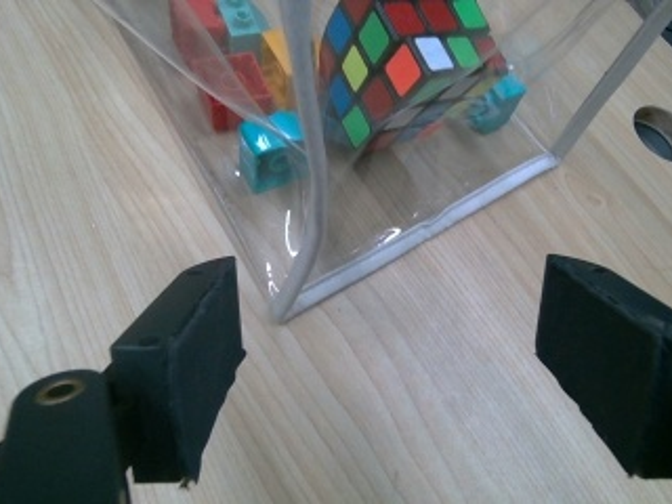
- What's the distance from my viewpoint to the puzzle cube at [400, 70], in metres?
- Maybe 0.180 metres.
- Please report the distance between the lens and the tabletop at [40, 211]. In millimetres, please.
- That's 213 millimetres.
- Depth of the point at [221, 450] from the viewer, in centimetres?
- Around 18.5 centimetres.
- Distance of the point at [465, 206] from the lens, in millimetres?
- It's roughly 252 millimetres from the lens.
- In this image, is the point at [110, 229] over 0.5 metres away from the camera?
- no
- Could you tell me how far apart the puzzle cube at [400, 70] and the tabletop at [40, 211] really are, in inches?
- Just about 6.8 inches.
